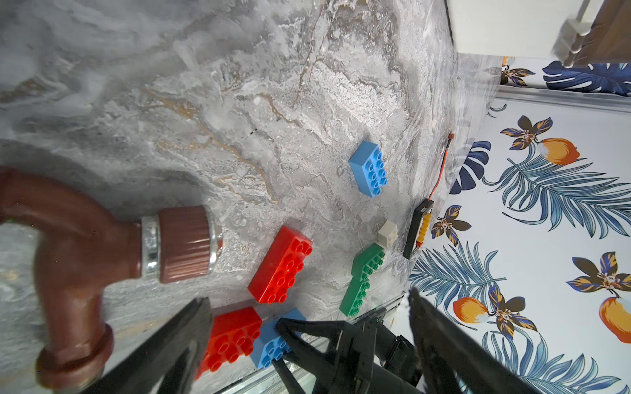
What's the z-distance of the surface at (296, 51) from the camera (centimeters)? 15.4 cm
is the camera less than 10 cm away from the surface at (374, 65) no
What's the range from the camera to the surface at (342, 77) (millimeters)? 194 mm
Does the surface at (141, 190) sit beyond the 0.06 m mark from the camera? yes
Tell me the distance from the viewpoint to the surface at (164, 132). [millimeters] 117 mm
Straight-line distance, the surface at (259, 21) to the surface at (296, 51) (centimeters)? 3.1 cm
